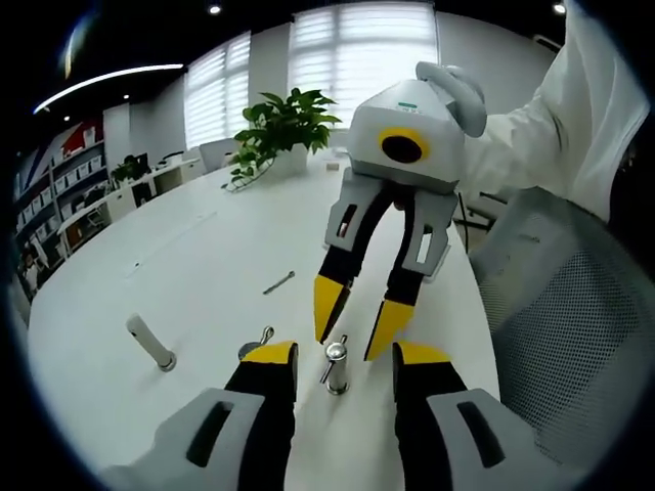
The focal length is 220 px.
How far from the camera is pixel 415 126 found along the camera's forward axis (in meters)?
0.089

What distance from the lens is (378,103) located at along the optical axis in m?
0.090

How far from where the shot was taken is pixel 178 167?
2.159 meters

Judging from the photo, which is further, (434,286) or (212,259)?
(212,259)

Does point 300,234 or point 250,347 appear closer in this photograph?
point 250,347

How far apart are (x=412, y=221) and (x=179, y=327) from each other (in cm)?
27.1

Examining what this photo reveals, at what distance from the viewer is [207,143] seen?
126.5cm

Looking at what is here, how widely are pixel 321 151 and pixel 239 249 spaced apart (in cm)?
137.9

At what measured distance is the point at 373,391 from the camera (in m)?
0.154

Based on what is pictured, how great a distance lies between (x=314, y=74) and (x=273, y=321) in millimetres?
2688

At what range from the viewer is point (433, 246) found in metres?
0.135

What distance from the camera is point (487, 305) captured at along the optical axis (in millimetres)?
263

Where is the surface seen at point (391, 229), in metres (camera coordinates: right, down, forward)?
(0.096, -0.038, 0.406)

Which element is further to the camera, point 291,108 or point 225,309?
point 291,108

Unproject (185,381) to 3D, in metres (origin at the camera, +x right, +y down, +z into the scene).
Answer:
(-0.150, 0.126, 0.140)

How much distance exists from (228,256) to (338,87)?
2.409 m

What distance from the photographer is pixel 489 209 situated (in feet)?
4.481
